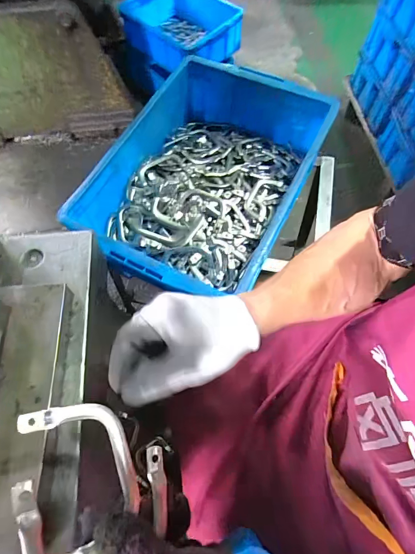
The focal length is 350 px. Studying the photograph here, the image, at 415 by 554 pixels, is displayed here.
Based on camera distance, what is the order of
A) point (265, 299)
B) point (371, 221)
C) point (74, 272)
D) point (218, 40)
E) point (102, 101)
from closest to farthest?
point (265, 299), point (371, 221), point (74, 272), point (218, 40), point (102, 101)

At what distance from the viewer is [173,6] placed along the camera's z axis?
4.937 ft

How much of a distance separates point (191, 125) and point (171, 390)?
0.720m

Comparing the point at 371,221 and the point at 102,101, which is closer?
the point at 371,221

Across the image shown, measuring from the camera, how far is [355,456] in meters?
0.415

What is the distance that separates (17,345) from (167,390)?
0.694ft

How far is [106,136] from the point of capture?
1640 millimetres

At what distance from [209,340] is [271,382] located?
11.19 inches

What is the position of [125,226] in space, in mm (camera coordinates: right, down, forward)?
(-171, -106, 710)

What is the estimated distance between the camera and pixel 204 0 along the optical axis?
1533 millimetres

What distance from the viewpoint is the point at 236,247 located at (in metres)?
0.681

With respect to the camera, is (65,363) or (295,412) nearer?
(65,363)

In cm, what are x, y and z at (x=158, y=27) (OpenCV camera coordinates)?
(-22.7, -115.1, 154.7)

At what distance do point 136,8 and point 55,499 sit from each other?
1826 millimetres

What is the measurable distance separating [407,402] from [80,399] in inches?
12.89

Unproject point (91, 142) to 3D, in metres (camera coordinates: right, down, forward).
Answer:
(-0.565, -0.658, 1.639)

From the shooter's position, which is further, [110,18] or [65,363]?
[110,18]

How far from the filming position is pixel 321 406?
0.488m

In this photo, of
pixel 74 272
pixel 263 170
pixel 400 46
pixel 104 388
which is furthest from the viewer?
pixel 400 46

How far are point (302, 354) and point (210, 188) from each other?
1.244 feet

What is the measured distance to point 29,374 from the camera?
37.2 centimetres

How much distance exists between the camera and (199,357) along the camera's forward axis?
0.893ft

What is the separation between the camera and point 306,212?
1.108 m
